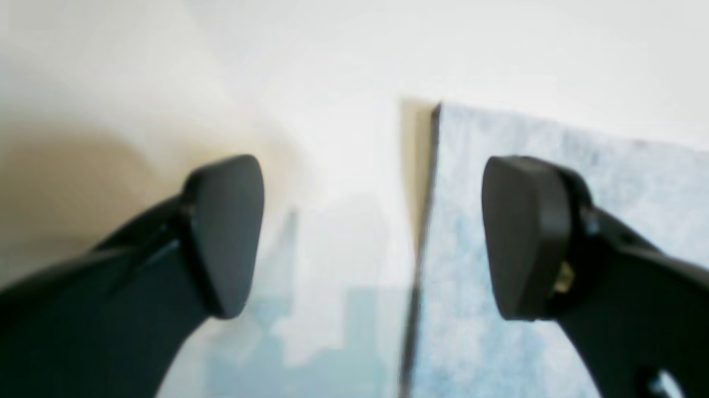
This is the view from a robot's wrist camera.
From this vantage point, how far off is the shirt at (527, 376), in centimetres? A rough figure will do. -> 17
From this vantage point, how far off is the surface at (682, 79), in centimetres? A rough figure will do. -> 19
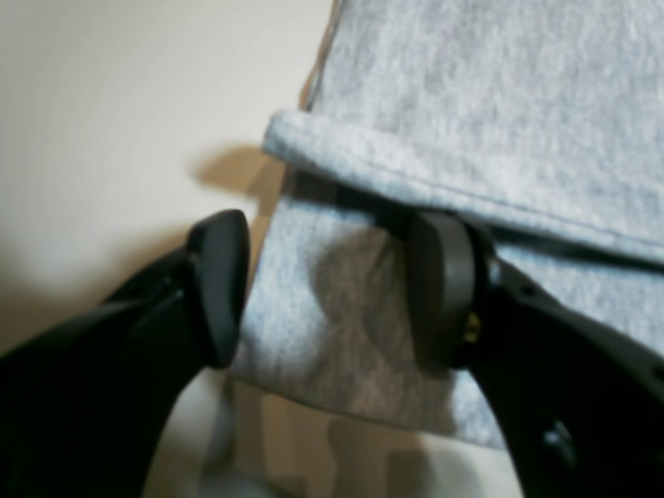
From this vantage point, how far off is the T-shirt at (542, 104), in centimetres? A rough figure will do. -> 12
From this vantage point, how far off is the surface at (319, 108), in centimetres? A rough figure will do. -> 13
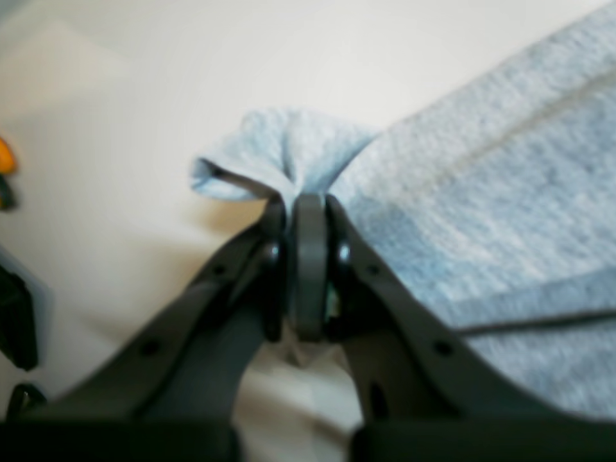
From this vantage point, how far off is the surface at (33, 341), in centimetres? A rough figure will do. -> 43
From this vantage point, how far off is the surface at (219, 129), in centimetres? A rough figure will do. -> 22
